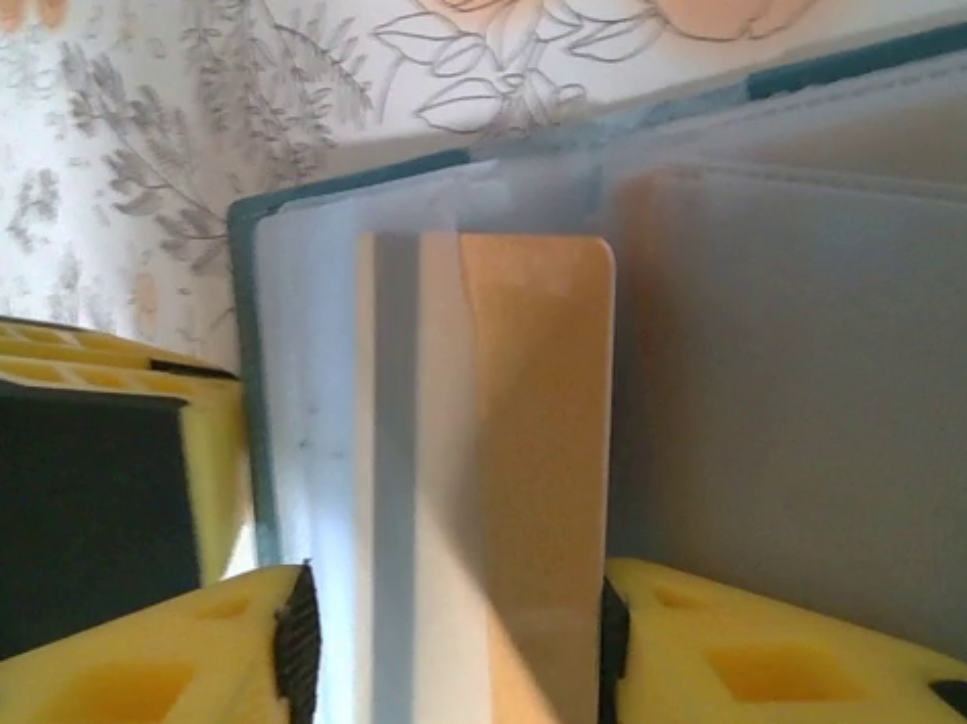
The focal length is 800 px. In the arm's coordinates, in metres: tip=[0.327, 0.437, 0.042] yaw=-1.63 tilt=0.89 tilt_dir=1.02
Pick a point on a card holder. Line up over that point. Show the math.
Card holder: at (847, 356)
Where the gripper would land: (467, 592)
Offset right in the picture ≈ 0.034 m
Offset up in the picture ≈ 0.028 m
Picture right, in the arm's axes = (cos(yaw), sin(yaw)) = (cos(-1.63), sin(-1.63)) = (-0.059, -0.998)
Picture up, in the arm's axes = (-sin(yaw), cos(yaw)) = (0.998, -0.059)
Move = offset right × picture right + offset up × picture up = 0.034 × (-0.059, -0.998) + 0.028 × (0.998, -0.059) = (0.026, -0.036) m
Goal = tip + move = (0.327, 0.437) + (0.026, -0.036) = (0.353, 0.401) m
Distance to move = √(0.026² + (-0.036)²) = 0.044 m
Lined up to begin with (within 0.02 m)? 0.044 ≥ 0.02, so no
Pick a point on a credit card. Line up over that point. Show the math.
Credit card: at (520, 459)
Where the gripper would land: (467, 592)
Offset right in the picture ≈ 0.008 m
Offset up in the picture ≈ 0.018 m
Picture right, in the arm's axes = (cos(yaw), sin(yaw)) = (cos(-1.63), sin(-1.63)) = (-0.059, -0.998)
Picture up, in the arm's axes = (-sin(yaw), cos(yaw)) = (0.998, -0.059)
Move = offset right × picture right + offset up × picture up = 0.008 × (-0.059, -0.998) + 0.018 × (0.998, -0.059) = (0.017, -0.009) m
Goal = tip + move = (0.327, 0.437) + (0.017, -0.009) = (0.344, 0.428) m
Distance to move = √(0.017² + (-0.009)²) = 0.019 m
Lined up to begin with (within 0.02 m)? 0.019 < 0.02, so yes
